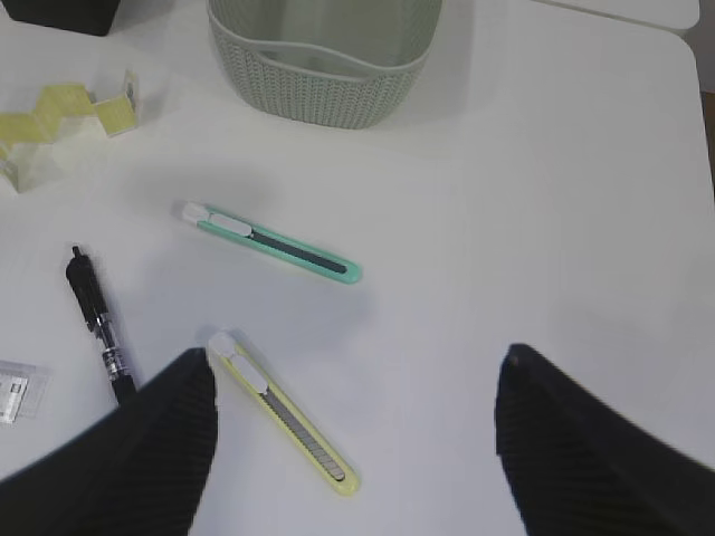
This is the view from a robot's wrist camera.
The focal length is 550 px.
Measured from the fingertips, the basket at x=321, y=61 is 272 mm away.
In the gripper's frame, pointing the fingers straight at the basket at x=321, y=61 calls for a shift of 16 mm left and 35 mm up.
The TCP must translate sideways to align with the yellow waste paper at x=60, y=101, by 197 mm left.
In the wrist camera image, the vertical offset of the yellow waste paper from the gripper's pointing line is 7 mm up.
